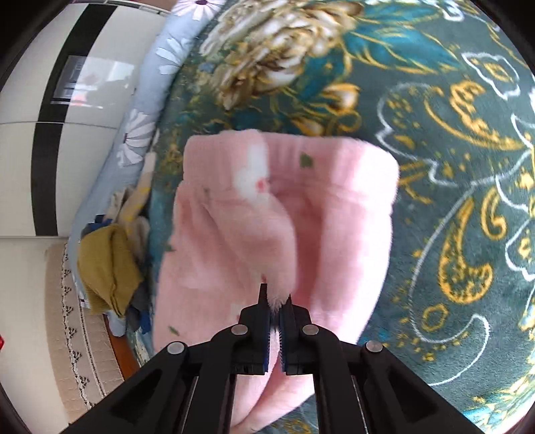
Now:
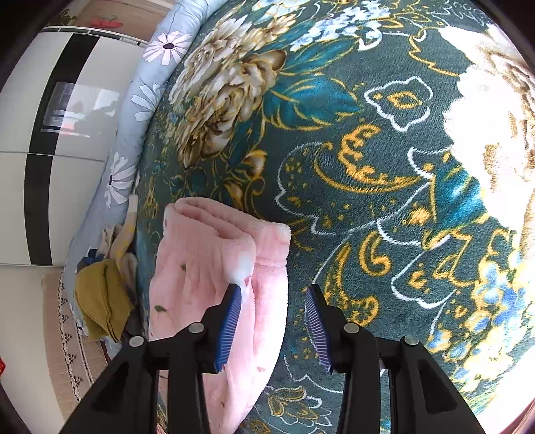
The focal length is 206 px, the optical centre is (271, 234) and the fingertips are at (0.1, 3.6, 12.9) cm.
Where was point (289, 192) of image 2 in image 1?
[396, 130]
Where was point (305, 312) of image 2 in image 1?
[412, 284]
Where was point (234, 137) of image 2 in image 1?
[305, 72]
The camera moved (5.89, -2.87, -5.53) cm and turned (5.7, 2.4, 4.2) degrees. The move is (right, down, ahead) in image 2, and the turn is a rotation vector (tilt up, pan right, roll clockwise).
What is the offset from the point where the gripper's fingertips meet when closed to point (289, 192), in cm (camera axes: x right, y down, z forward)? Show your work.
Match in image 1: (396, 130)
Lens distortion: too large to triangulate
Depth by eye ≈ 17.0 cm
Right of the camera = (x − centre x) × depth ÷ focal length = (289 − 271) × 17.0 ÷ 206 = 1.5 cm
Down from the camera = (y − centre y) × depth ÷ focal length = (192 − 234) × 17.0 ÷ 206 = -3.5 cm
From the fingertips = (right, down, depth) − fingertips = (1.5, -3.5, 17.0) − (0.1, 3.6, 12.9) = (1.4, -7.1, 4.1) cm
Between the fingers? no
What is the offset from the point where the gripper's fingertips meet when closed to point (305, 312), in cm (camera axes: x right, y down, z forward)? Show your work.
Match in image 1: (412, 284)
Lens distortion: too large to triangulate
Depth by eye ≈ 16.0 cm
Right of the camera ≈ 2.8 cm
Down from the camera ≈ 6.4 cm
From the fingertips = (right, down, depth) − fingertips = (2.8, 6.4, 16.0) − (0.1, 3.6, 12.9) = (2.7, 2.8, 3.1) cm
Between the fingers? no
